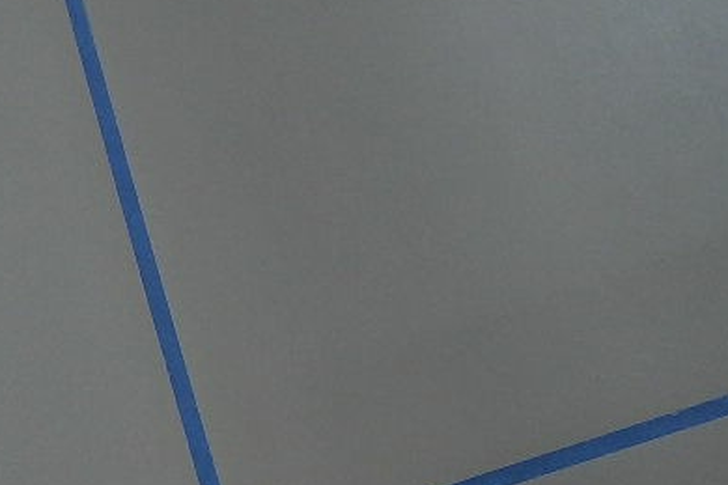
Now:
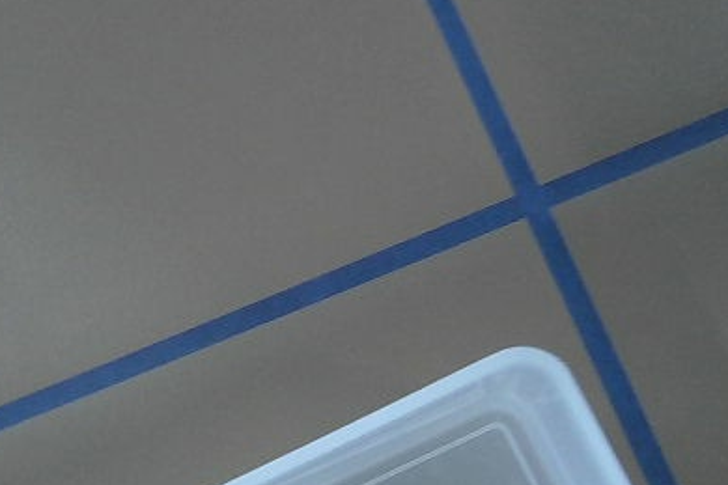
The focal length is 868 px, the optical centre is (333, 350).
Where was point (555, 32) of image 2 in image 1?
[265, 427]
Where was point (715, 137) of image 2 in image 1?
out of view
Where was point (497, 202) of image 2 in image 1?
out of view
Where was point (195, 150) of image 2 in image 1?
out of view
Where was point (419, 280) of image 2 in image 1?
out of view
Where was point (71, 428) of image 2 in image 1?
out of view
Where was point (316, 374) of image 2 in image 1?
out of view
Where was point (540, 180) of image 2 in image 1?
out of view
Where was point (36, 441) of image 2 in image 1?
out of view
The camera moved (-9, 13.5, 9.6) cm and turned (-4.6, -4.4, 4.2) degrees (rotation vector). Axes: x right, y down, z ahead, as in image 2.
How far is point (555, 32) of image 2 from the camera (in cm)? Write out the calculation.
Same point in image 1: (265, 427)
Lens distortion: small
Without the rotation = (265, 427) rotated by (4.6, 4.4, -4.2) degrees = (335, 359)
Parallax in y = 359 - 32 = 327 px
Pixels from centre = 359 - 350 = 9 px
Depth = (focal length * move down - pixels from centre * move ahead) / parallax = (868 * 13.5 - 9 * 9.6) / 327 = (11718 - 86.4) / 327 = 11631.6 / 327 = 35.6 cm
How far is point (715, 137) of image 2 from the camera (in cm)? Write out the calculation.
Same point in image 1: out of view, so can't triangulate
Depth by eye: about 34.2 cm
